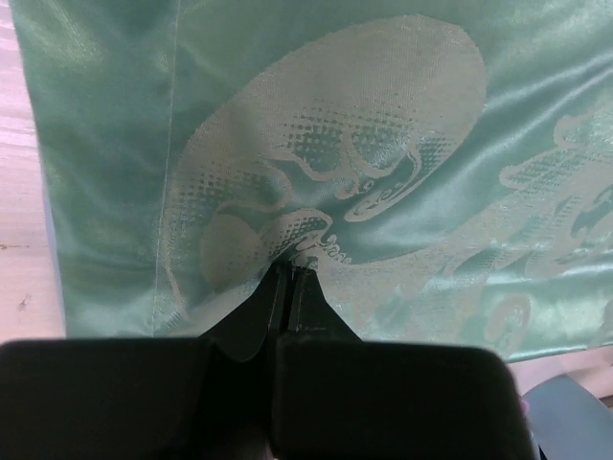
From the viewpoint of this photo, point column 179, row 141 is 10.2 cm away.
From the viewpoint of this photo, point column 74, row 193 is 10.1 cm away.
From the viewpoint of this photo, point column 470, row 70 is 11.6 cm away.
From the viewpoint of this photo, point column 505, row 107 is 12.9 cm away.
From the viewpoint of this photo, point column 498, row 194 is 15.5 cm away.
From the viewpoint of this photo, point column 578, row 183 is 16.5 cm away.
